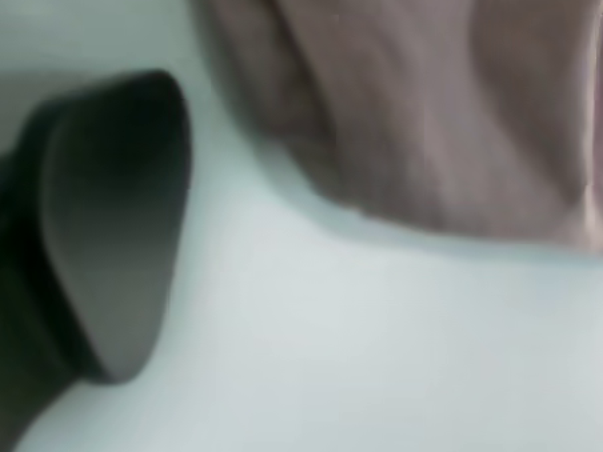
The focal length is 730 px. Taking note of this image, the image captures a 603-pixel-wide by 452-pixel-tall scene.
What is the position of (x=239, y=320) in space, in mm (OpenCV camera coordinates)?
(-9, 15, 127)

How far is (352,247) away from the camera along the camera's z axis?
13.9cm

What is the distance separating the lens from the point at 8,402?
83 millimetres

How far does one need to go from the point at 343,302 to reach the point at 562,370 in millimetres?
64

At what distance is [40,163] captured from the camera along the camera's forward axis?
0.251ft

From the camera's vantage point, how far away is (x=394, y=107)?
0.444ft

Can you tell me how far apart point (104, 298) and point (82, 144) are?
0.017 m

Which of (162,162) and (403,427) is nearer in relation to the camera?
(162,162)

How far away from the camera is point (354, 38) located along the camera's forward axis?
131mm

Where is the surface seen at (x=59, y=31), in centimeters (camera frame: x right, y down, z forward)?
(-3.5, -2.9, 11.4)

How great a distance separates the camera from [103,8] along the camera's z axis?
0.386 ft

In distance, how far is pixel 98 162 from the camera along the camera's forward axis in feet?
0.275

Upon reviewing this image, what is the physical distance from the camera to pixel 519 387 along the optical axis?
16.1cm

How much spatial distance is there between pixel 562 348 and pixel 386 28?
0.088m

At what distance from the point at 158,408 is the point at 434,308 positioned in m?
0.058

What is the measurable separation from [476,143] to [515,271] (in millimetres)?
34

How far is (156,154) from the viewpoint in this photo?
0.094m

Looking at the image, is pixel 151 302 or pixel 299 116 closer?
pixel 151 302

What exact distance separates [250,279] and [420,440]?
0.050 m

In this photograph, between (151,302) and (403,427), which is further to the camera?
(403,427)

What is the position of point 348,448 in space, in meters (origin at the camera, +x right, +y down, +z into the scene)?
(0.009, 0.040, 0.137)
